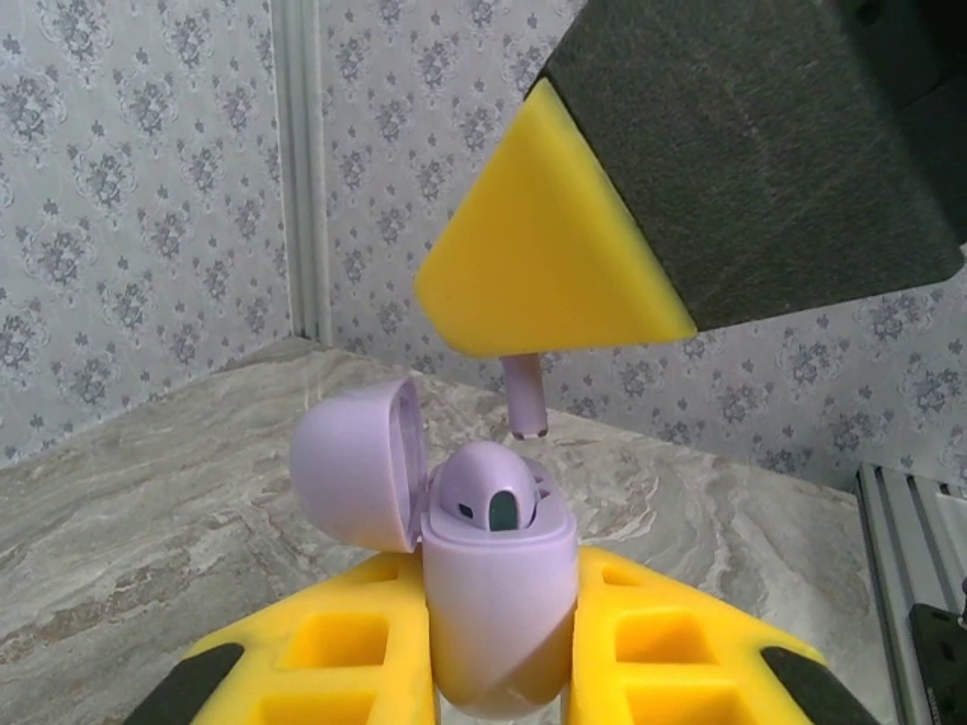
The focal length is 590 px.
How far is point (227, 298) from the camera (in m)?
0.755
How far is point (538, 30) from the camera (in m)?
0.643
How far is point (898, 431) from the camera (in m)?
0.619
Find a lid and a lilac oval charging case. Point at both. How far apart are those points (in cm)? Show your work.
Lid: pixel (357, 453), depth: about 7.3 cm
Lilac oval charging case: pixel (491, 520), depth: about 7.2 cm
Difference in the image plane: about 1.8 cm
Depth difference = 7.3 - 7.2 = 0.1 cm
Straight-line distance = sqrt(difference in the image plane^2 + depth difference^2) = sqrt(1.8^2 + 0.1^2) = 1.8 cm
